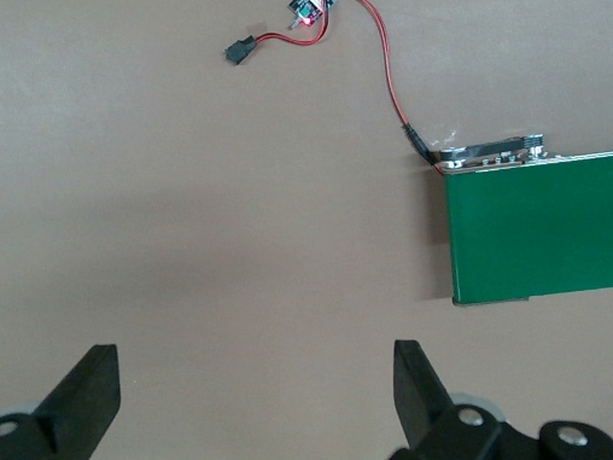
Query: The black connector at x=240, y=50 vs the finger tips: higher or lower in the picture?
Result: In the picture, the black connector at x=240, y=50 appears higher than the finger tips.
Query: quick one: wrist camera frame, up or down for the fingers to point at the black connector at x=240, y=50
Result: Shift up.
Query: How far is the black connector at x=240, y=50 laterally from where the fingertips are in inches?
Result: Probably 1.8 in to the left.
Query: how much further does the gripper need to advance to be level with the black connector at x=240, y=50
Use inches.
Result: Looks like 15.7 in.
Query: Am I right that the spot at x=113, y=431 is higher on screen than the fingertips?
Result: No.
